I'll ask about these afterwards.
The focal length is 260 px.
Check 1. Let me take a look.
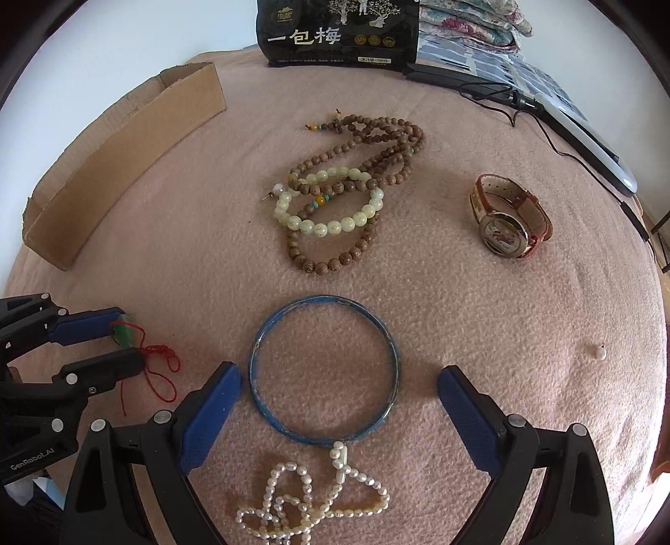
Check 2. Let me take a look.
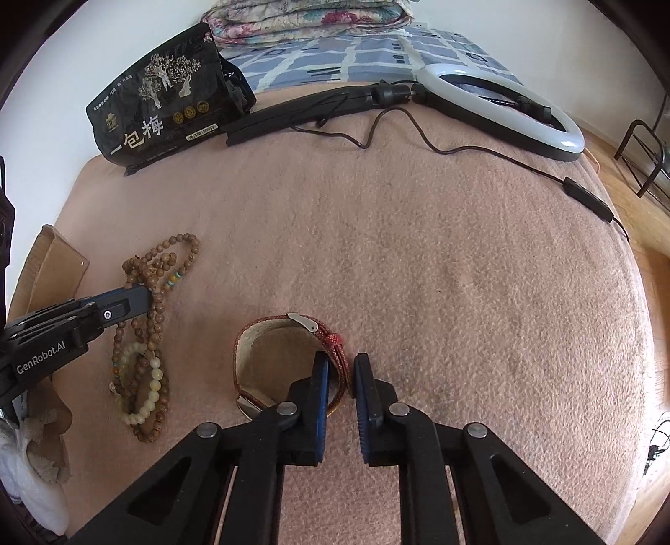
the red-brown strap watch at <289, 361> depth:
13 centimetres
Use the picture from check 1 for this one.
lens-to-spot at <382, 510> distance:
9 centimetres
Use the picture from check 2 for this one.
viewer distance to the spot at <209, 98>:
20 centimetres
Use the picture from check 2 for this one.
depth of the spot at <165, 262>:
17 centimetres
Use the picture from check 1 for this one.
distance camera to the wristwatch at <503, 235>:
13 centimetres
